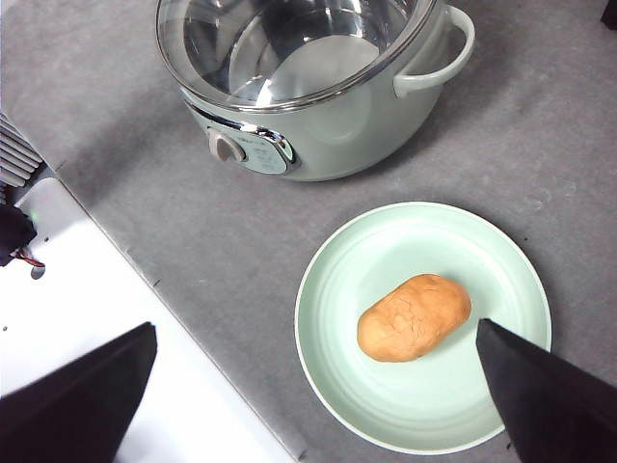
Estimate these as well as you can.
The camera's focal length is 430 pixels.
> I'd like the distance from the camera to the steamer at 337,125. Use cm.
It's 34.2 centimeters away.
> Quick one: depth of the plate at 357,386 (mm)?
I'd say 365 millimeters.
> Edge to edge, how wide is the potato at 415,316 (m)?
0.050 meters
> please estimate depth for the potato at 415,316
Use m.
I'd estimate 0.325 meters.
